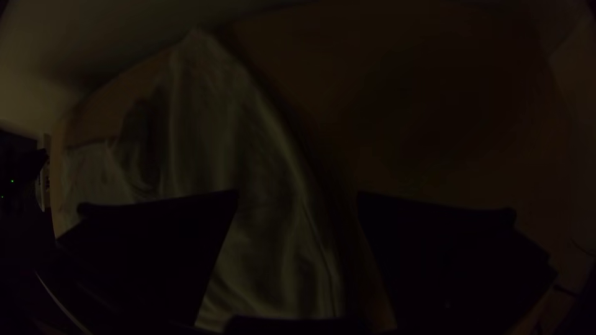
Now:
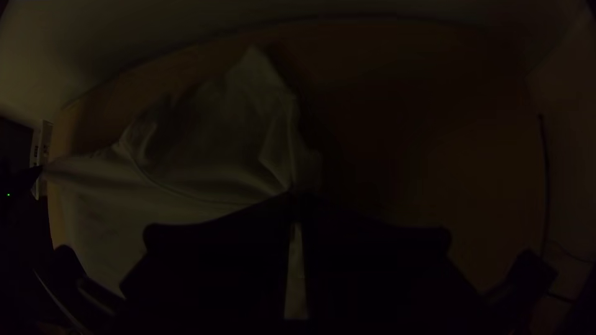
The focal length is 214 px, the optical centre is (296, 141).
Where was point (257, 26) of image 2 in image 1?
[244, 16]
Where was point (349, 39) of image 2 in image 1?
[358, 24]
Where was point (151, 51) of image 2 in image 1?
[135, 55]
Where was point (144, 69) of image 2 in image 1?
[127, 75]
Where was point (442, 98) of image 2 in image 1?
[476, 98]
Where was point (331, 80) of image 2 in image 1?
[338, 77]
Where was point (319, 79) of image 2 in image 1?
[322, 76]
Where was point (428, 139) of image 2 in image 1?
[462, 151]
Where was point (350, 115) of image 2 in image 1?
[364, 123]
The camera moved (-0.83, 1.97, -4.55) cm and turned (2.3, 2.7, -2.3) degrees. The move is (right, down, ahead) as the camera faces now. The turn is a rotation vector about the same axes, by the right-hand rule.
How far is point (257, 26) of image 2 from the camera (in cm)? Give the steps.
In image 1: (244, 16)
Lens distortion: too large to triangulate
Estimated depth ≈ 23.7 cm
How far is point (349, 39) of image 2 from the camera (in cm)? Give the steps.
In image 1: (358, 24)
Lens distortion: too large to triangulate
Estimated depth ≈ 21.0 cm
